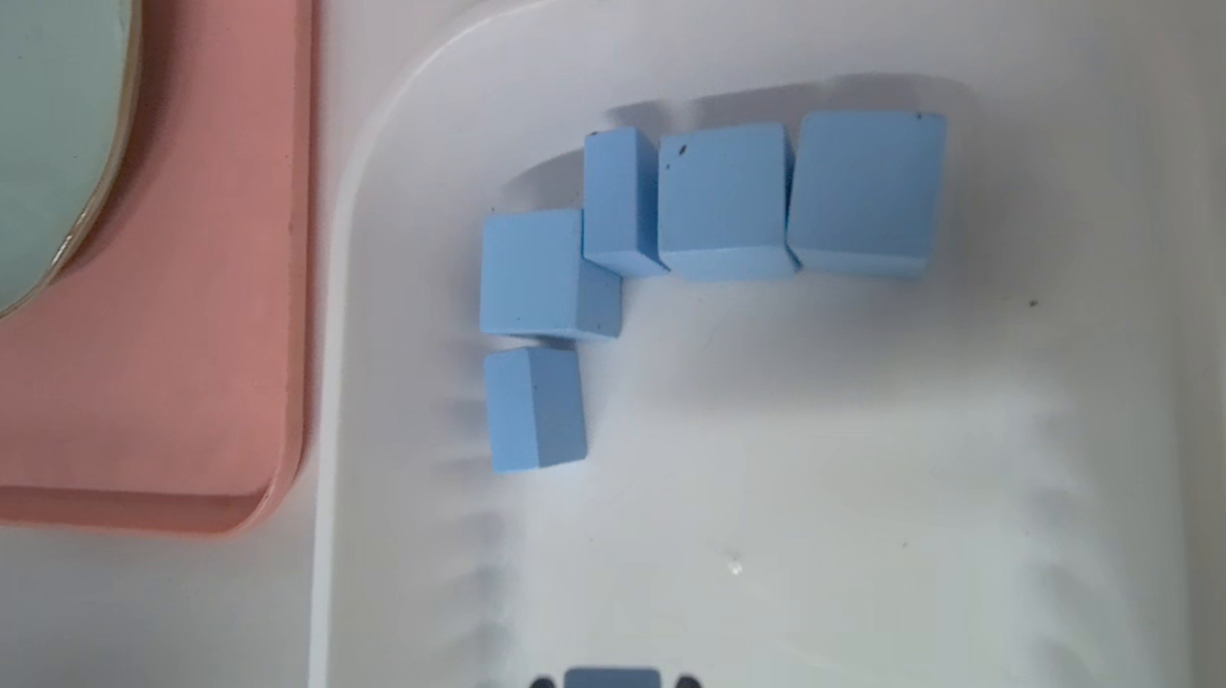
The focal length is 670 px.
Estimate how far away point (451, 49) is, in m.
0.149
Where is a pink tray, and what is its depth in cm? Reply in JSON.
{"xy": [135, 420], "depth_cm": 27.3}
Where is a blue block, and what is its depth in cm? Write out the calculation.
Location: (721, 169)
Edges: (659, 207), (786, 200)
Size in the image = sqrt((786 - 659)^2 + (207 - 200)^2) = 127 px
Physical size ≈ 2.9 cm
Depth = focal length * physical size / size in the image = 670 * 2.9 / 127 = 15.3 cm
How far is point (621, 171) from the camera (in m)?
0.167
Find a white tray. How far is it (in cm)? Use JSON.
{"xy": [867, 519], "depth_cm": 16.7}
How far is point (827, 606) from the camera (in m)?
0.169
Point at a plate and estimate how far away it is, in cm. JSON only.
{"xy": [9, 37], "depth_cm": 31.1}
